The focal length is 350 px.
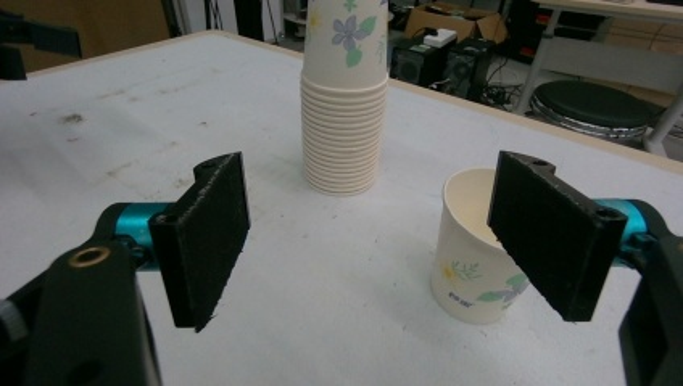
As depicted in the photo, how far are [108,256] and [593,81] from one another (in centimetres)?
204.2

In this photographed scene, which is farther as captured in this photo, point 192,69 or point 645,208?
point 192,69

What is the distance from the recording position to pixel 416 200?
0.319 meters

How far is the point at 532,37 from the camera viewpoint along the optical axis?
2.444 m

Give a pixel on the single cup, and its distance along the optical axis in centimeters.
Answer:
[471,258], 18.6 centimeters

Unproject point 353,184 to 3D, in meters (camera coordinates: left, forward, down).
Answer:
(-0.011, 0.313, -0.007)

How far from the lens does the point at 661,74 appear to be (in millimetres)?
1448

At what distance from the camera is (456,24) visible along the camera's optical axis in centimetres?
234.2

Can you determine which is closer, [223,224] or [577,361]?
[223,224]

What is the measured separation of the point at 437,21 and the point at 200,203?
8.981 feet

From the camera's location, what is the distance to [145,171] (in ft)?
1.115

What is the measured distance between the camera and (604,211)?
71 mm

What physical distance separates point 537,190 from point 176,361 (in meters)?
0.208

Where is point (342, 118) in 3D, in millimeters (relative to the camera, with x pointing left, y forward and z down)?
(-1, 270, -57)

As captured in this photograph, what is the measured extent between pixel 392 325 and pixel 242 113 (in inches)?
12.79

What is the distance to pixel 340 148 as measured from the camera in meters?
0.288

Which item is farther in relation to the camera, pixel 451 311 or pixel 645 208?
pixel 451 311

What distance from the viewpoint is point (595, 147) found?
0.405m
